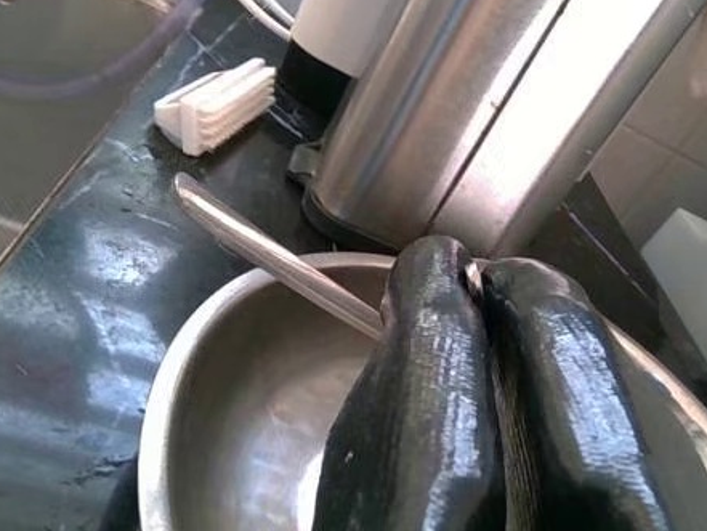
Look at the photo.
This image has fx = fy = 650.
(1) When you look at this picture and think about how far things are from the camera, which would you say is nearer, the spot at 230,108 or the shallow steel pan seen at 234,453?
A. the shallow steel pan seen at 234,453 B. the spot at 230,108
Solution: A. the shallow steel pan seen at 234,453
(2) Looking at this photo, what's the depth of the small white brush seen at 215,105?
A. 45 cm B. 30 cm
Solution: B. 30 cm
(3) I want to know how far the shallow steel pan seen at 234,453 is from the spot at 499,109.
A. 17 cm B. 11 cm
Solution: A. 17 cm
(4) What's the camera depth reading for the spot at 614,0?
A. 11 cm B. 23 cm
Solution: B. 23 cm
(5) Depth of the spot at 499,109 minus depth of the spot at 77,337?
A. 7 cm B. 11 cm C. 18 cm
Solution: A. 7 cm
(6) Does the gap between the lens and the spot at 119,499 exceed 30 cm?
A. Yes B. No
Solution: B. No
